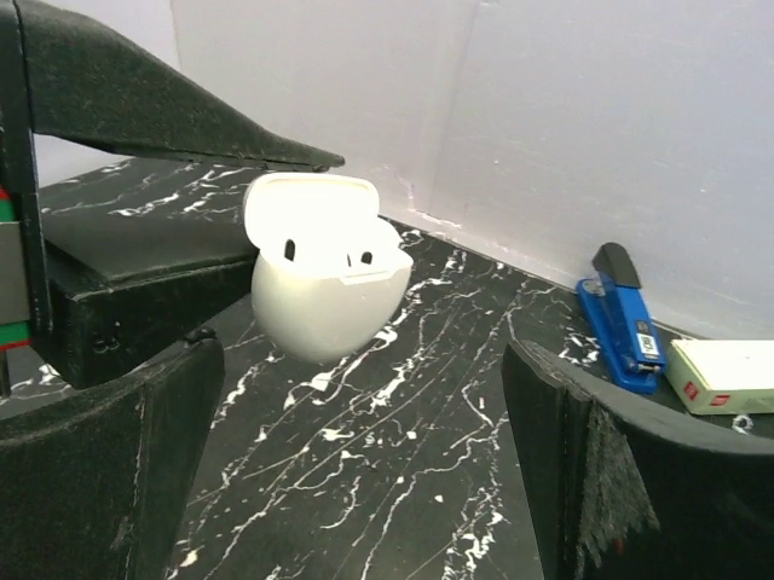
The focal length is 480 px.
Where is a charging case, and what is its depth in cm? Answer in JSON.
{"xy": [331, 272], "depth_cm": 11.2}
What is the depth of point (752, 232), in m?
0.430
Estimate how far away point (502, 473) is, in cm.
31.9
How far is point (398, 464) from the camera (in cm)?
31.5
